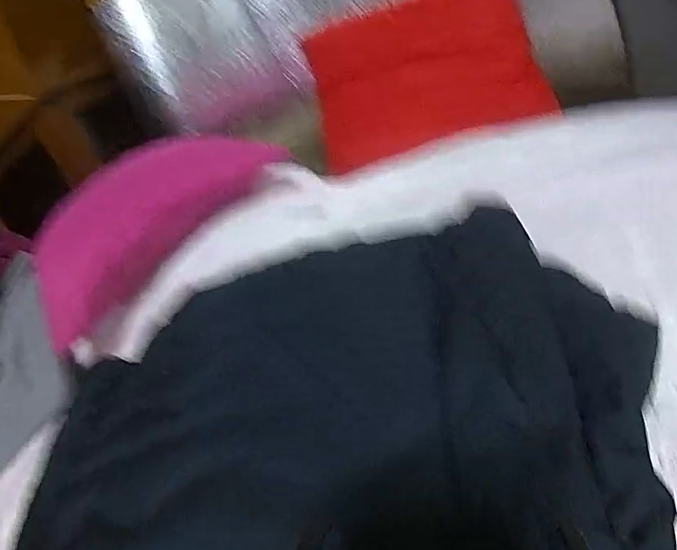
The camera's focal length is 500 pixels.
viewer distance to pixel 375,478: 8.9 in
pixel 374,501 depth value: 8.5 in
pixel 62,541 vs pixel 109,39 farther: pixel 109,39
